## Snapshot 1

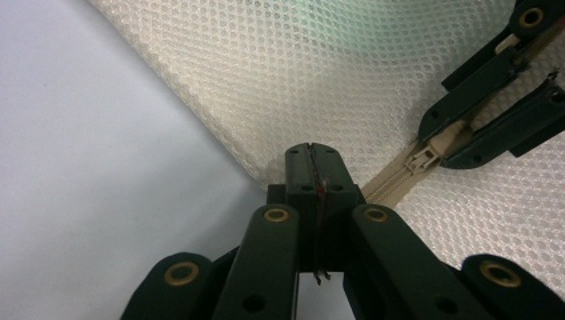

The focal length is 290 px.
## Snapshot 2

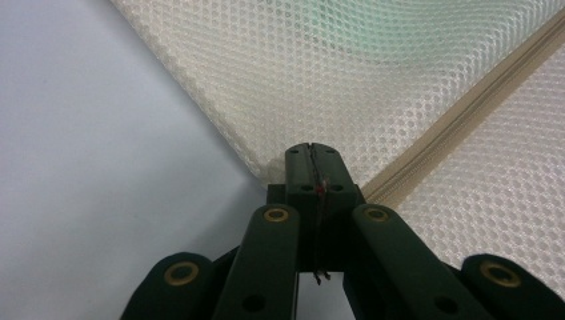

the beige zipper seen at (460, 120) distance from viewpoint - 13.3 cm
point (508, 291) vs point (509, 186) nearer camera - point (508, 291)
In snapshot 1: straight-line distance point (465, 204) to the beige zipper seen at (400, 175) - 2.8 cm
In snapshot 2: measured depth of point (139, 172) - 11.3 cm
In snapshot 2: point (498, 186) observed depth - 12.5 cm
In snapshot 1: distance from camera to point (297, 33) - 13.5 cm
